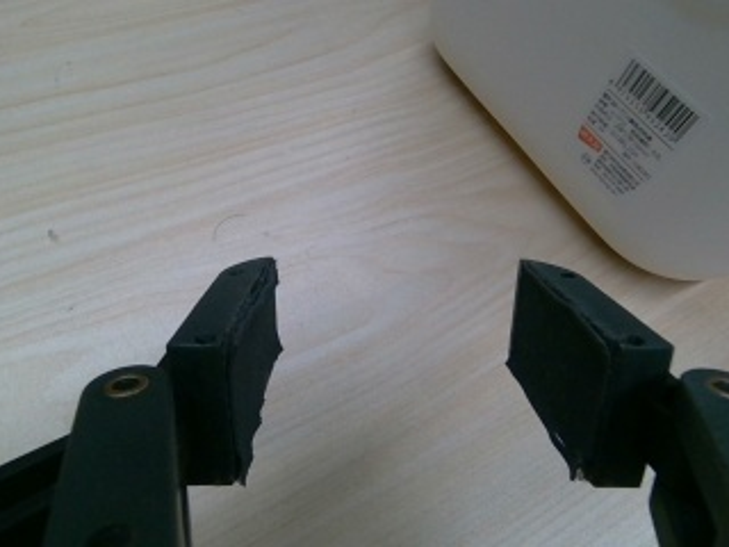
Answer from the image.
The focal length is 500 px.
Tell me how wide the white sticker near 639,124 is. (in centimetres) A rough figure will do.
3 centimetres, roughly.
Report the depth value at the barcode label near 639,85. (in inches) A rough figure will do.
The depth is 5 inches.
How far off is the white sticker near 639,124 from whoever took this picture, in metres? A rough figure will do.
That's 0.14 metres.
